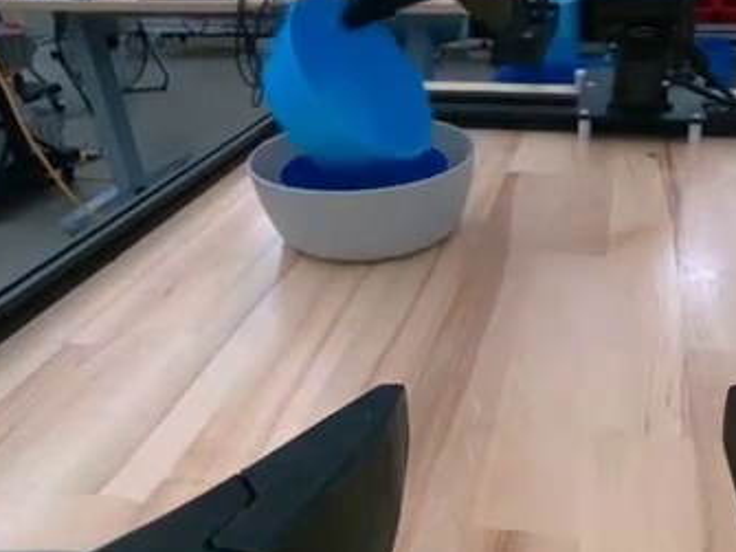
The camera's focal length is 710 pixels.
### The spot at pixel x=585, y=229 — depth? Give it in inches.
20.3 inches

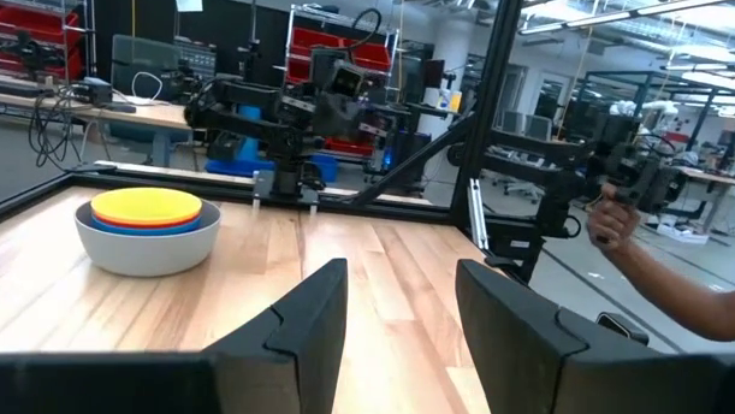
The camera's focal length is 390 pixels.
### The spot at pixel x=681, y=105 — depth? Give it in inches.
177.9 inches

